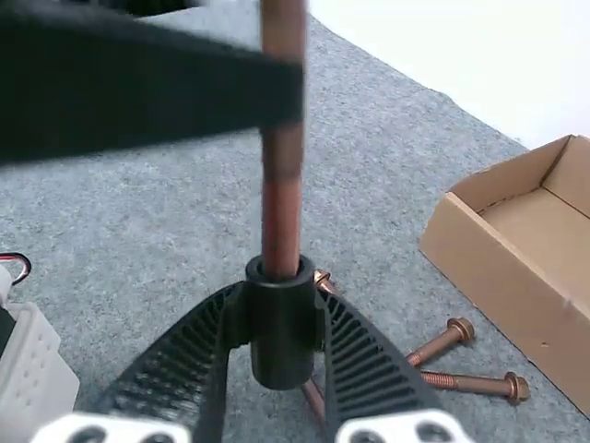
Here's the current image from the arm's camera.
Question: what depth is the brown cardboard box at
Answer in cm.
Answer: Close to 38.3 centimetres.

